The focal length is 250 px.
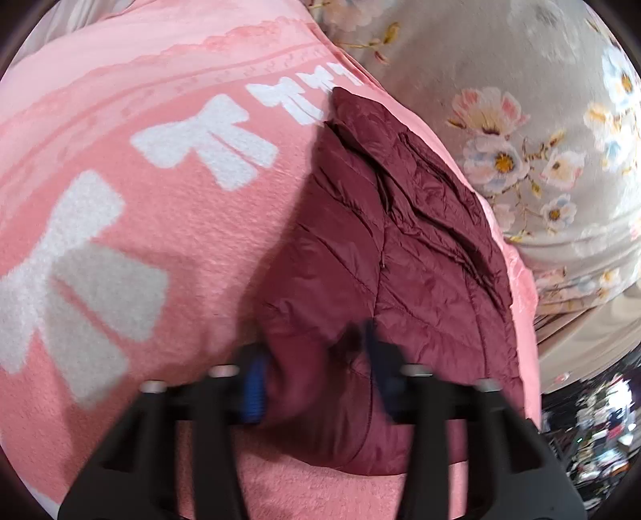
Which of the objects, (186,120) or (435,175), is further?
(435,175)

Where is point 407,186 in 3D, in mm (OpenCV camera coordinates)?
(101, -85, 267)

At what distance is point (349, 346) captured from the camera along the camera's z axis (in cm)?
11.9

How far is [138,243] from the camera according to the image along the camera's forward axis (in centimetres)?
9.0

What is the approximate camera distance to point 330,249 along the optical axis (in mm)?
150

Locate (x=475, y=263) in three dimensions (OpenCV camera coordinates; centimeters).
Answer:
(22.9, 0.7, 31.4)

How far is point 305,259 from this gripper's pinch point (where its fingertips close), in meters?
0.036

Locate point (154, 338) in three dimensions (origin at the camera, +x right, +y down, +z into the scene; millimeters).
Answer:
(-68, 32, 80)

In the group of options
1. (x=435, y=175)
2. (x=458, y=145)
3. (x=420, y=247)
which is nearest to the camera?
(x=420, y=247)

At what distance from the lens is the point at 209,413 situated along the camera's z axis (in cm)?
5.4

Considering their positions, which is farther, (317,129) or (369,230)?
(317,129)

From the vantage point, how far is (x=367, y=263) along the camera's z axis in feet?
0.544

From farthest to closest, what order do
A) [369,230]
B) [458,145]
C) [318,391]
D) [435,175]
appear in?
[458,145] > [435,175] > [369,230] > [318,391]

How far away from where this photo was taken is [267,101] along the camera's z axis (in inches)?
8.51

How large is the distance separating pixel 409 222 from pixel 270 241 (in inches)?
6.22

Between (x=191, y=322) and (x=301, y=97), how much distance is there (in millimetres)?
299

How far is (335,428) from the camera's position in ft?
0.304

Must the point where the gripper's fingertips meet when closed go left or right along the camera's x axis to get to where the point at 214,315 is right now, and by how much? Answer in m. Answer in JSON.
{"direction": "left", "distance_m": 0.048}

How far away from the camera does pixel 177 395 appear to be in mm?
64

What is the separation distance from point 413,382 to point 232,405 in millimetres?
59

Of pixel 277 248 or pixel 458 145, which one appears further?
pixel 458 145

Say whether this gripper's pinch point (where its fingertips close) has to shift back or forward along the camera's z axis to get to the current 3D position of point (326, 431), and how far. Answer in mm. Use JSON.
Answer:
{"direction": "back", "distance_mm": 40}

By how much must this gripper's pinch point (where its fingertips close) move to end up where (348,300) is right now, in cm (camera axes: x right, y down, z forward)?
(1.6, -1.2, 0.5)

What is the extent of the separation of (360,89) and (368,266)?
0.452 metres

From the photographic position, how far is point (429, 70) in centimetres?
40.9

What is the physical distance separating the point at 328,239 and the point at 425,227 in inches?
6.10

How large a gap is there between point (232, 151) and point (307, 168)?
69 mm
